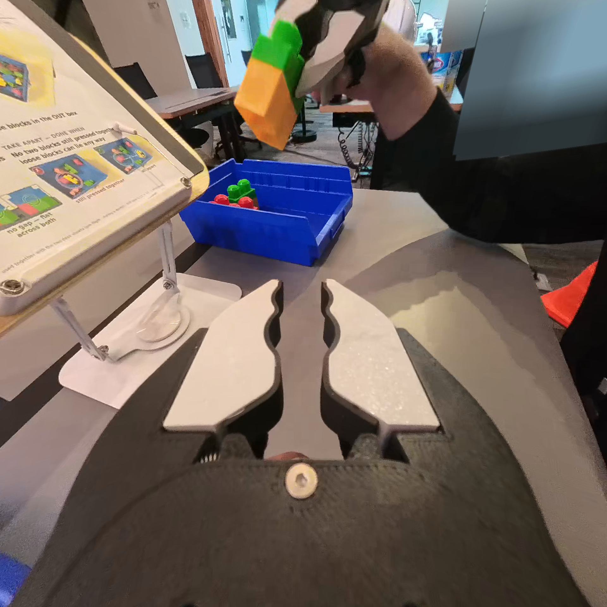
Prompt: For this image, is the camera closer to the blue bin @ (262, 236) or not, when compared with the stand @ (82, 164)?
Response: No

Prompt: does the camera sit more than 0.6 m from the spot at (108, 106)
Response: No

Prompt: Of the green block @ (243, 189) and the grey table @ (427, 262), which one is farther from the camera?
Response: green block

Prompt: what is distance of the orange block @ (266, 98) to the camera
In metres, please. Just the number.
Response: 0.216

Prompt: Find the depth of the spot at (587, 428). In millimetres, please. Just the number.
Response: 250

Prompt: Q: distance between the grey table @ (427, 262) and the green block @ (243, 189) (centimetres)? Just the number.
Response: 39.8

